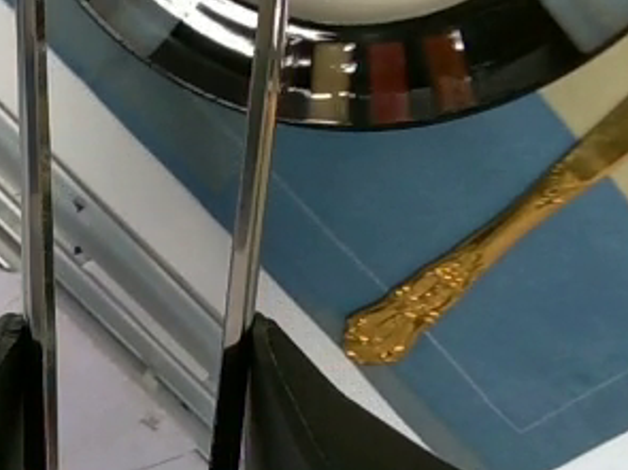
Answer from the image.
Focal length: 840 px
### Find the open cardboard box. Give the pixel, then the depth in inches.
I can't see the open cardboard box here.

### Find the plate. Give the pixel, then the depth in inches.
<388, 88>, 10.8 inches

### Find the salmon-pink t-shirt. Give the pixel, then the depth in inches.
There isn't a salmon-pink t-shirt in this view.

